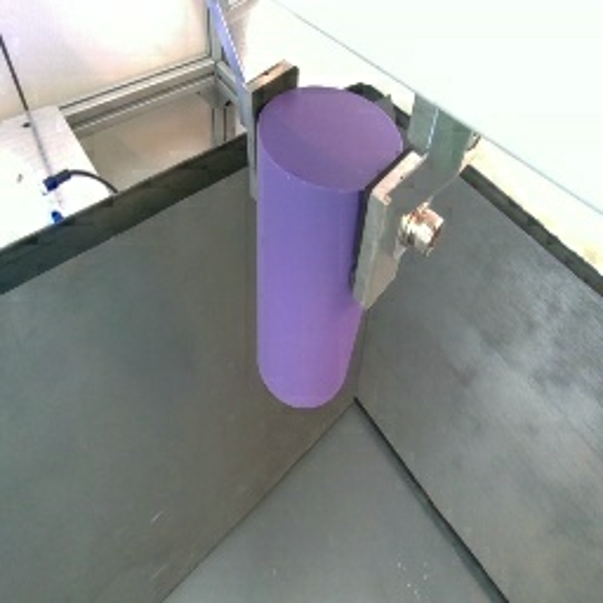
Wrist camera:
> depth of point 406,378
370 mm
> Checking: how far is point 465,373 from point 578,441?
94 mm
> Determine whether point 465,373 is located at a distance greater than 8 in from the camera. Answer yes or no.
Yes
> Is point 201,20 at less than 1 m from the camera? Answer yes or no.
Yes
